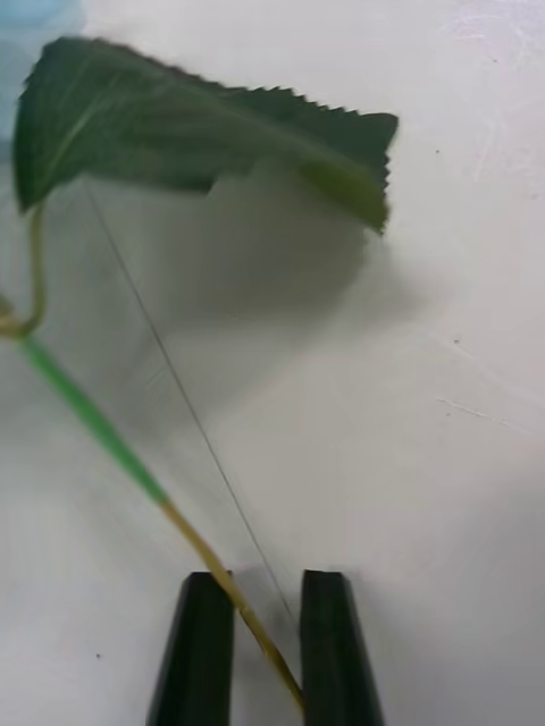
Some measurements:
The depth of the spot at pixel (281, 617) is 10.6 cm.
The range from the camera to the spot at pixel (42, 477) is 11.4 cm.
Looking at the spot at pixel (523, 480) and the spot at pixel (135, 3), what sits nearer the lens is the spot at pixel (523, 480).
